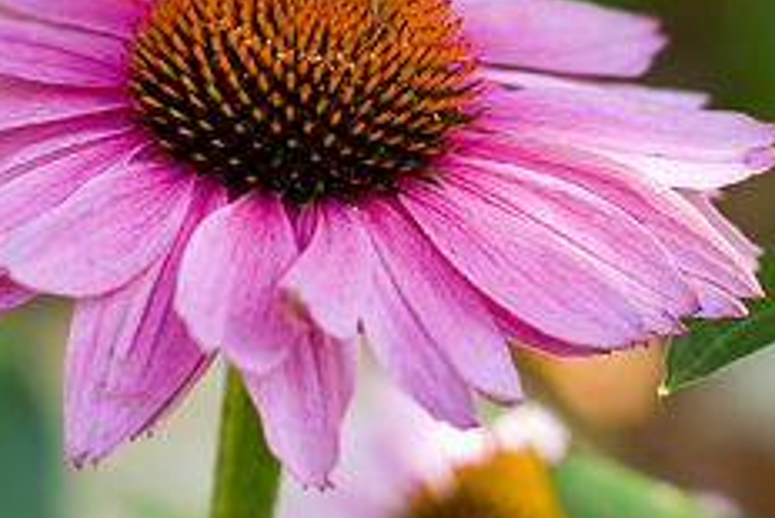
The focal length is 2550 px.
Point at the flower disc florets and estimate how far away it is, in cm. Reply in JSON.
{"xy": [302, 68], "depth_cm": 25.6}
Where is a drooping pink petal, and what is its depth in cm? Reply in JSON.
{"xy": [636, 132], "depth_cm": 24.9}
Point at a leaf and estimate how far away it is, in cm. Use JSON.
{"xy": [5, 506], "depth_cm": 38.7}
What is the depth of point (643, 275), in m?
0.230
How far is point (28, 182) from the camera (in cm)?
24.1
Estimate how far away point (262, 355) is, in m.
0.219
